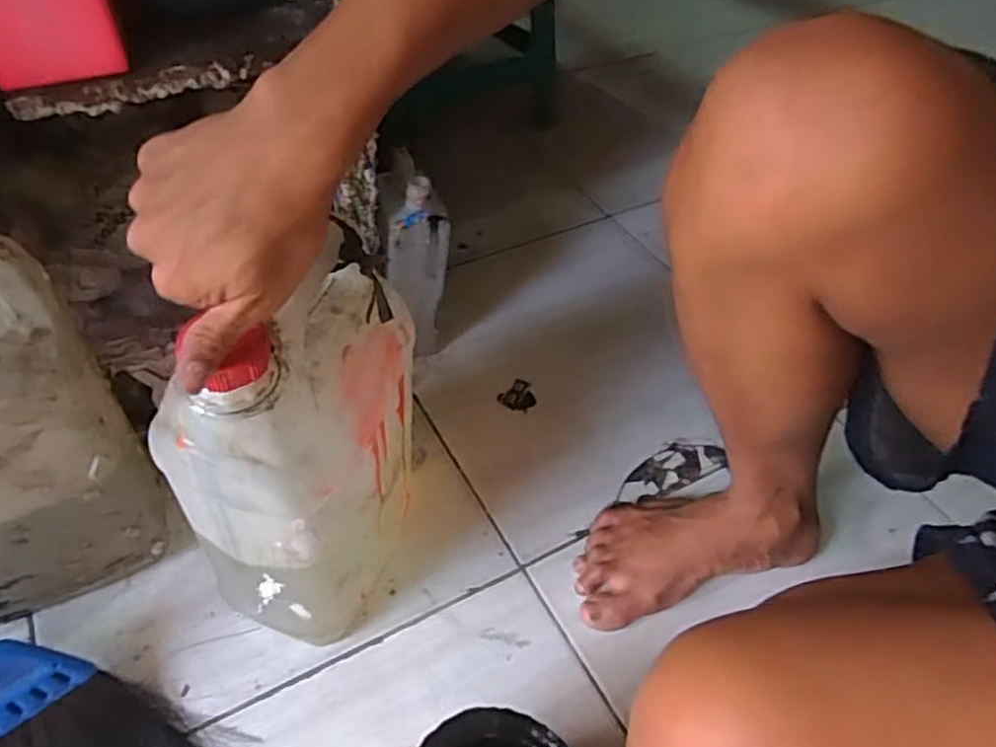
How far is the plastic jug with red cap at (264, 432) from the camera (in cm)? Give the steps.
Endpoints: (331, 221), (331, 642)
Actual size ≈ 29.5 cm
Apparent size = 642 - 221 = 421 px
Focal length ≈ 690 px
Distance from the camera = focal length × actual size / apparent size = 690 × 29.5 / 421 = 48.3 cm
